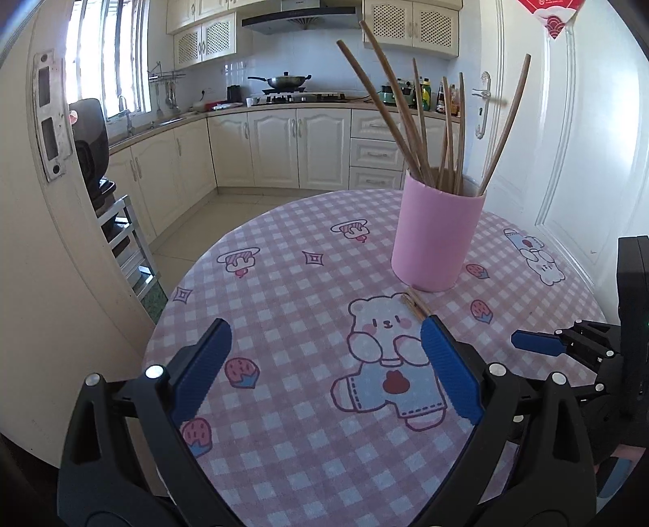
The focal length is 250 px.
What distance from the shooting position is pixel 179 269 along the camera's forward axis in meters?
1.306

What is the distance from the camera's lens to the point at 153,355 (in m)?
0.170

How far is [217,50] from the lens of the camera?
155.7 cm

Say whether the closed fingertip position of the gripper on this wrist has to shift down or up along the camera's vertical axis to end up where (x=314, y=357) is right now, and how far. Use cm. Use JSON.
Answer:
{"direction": "down", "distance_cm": 5.0}

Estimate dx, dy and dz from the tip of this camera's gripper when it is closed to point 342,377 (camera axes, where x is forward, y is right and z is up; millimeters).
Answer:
(41, 12, -61)

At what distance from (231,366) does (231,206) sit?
1941mm

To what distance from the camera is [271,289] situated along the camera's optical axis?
245 millimetres

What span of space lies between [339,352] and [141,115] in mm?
2440

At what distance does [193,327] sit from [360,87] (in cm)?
229.2

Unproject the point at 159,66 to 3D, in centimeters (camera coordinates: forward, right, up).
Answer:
(145.5, -156.1, 171.8)

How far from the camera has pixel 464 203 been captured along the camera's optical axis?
180 millimetres

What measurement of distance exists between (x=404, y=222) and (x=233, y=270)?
0.189m

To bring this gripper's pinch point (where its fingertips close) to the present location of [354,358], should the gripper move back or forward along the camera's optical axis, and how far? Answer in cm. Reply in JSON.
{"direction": "forward", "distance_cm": 5.5}

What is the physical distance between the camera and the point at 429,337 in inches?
4.12

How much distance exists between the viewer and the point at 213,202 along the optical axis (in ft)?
6.564

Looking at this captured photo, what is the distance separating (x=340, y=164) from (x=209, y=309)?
5.807 ft

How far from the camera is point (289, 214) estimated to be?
370 millimetres

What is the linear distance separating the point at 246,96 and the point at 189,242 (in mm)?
1552

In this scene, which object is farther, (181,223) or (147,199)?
(181,223)

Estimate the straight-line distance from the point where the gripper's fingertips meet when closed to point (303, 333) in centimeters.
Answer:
8.5

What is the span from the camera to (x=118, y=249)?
602mm

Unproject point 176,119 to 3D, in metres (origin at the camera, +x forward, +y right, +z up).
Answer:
(1.610, -1.251, 1.087)

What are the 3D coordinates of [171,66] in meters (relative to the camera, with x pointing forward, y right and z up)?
(1.596, -1.527, 1.808)

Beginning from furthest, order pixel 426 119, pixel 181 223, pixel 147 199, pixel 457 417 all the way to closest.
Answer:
pixel 181 223 → pixel 426 119 → pixel 147 199 → pixel 457 417

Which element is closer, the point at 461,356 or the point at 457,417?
the point at 461,356

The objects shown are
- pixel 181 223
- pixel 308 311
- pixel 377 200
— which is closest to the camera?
pixel 308 311

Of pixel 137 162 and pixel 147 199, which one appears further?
pixel 147 199
